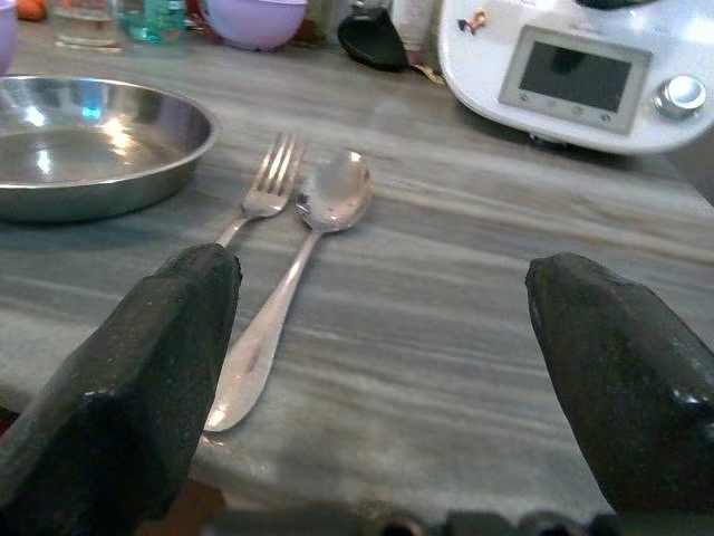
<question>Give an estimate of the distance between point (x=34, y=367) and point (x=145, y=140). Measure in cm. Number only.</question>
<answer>17.1</answer>
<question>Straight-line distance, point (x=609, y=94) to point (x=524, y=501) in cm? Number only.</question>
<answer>40.8</answer>
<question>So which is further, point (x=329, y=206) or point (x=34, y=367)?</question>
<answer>point (x=329, y=206)</answer>
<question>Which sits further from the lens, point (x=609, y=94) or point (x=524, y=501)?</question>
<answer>point (x=609, y=94)</answer>
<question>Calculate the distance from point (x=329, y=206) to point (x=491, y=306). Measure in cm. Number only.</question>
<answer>9.9</answer>
